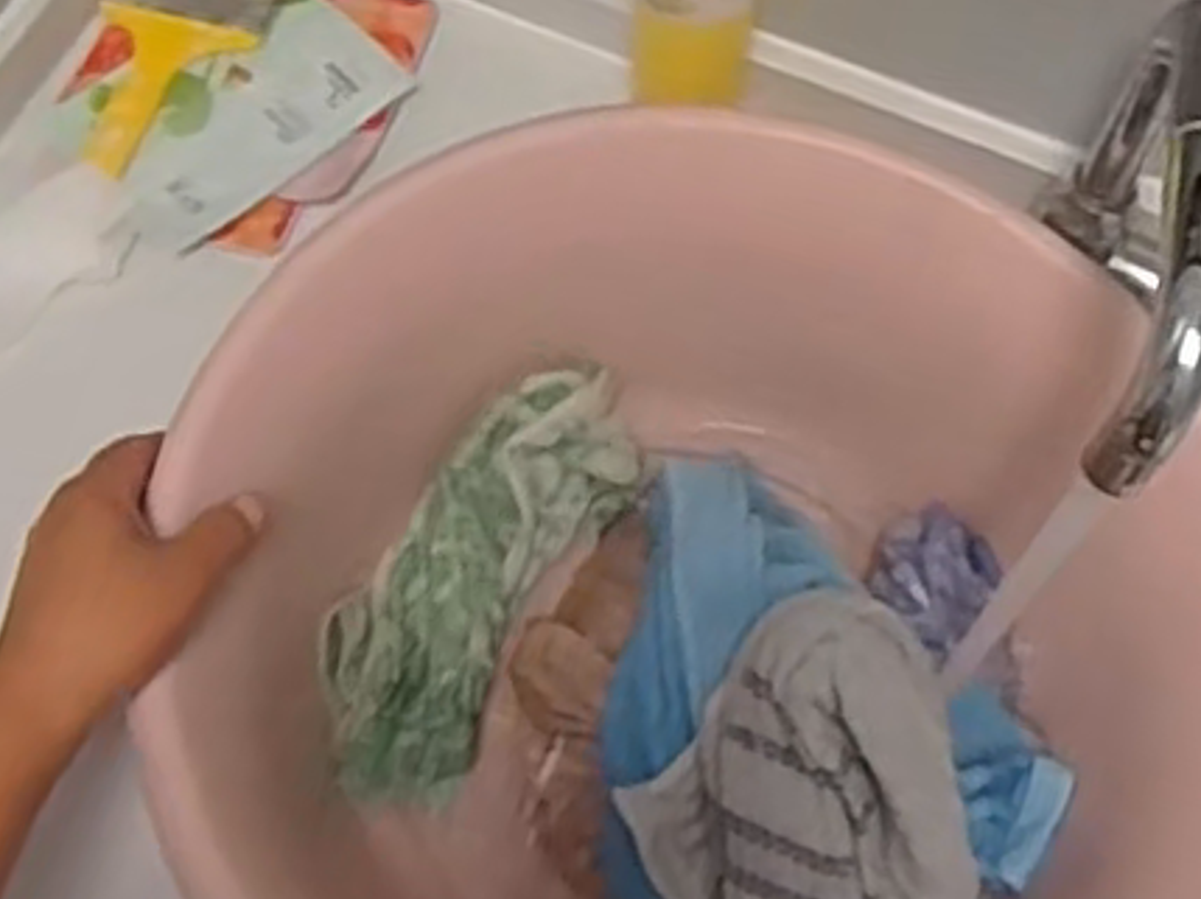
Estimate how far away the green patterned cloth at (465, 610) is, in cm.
75.1
